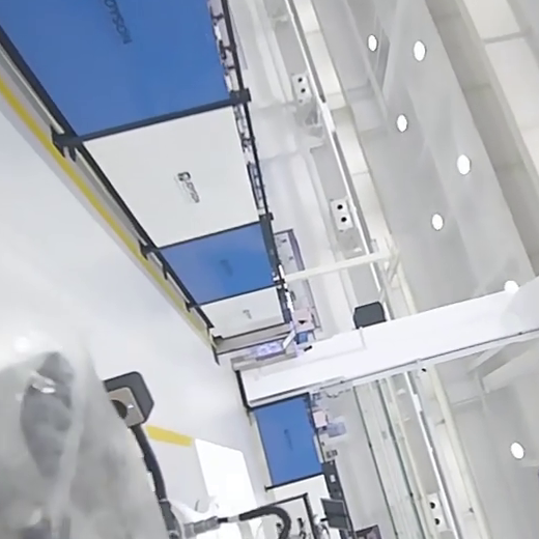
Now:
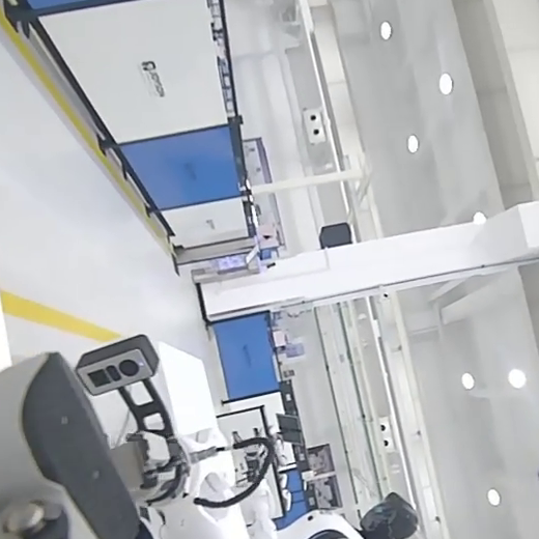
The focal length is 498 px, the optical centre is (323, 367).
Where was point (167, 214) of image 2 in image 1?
[206, 307]
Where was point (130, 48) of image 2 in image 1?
[166, 162]
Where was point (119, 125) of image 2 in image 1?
[159, 231]
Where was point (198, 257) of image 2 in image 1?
[237, 346]
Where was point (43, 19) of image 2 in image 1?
[87, 143]
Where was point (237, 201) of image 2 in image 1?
[272, 290]
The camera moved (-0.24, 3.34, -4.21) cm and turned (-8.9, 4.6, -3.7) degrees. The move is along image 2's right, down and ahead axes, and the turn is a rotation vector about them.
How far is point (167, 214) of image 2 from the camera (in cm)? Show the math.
Same point in image 1: (206, 307)
Lens distortion: small
Without the rotation = (206, 307) rotated by (8.9, -4.6, 3.7) degrees = (165, 215)
Shift in x = 165 - 167 = -2 px, too small to triangulate
Estimated depth: about 534.3 cm
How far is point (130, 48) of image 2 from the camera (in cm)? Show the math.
Same point in image 1: (166, 162)
Lens distortion: too large to triangulate
Estimated depth: about 297.2 cm
